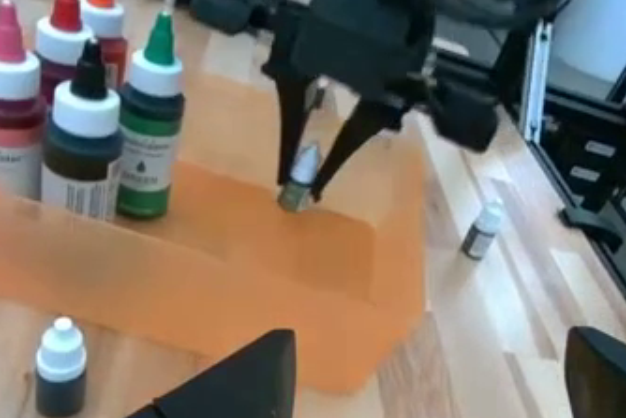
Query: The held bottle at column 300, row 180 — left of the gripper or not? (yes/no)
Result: yes
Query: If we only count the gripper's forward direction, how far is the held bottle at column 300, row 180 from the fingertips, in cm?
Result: 28.6 centimeters
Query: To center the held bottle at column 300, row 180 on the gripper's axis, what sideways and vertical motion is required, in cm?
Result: left: 6.3 centimeters / down: 3.4 centimeters
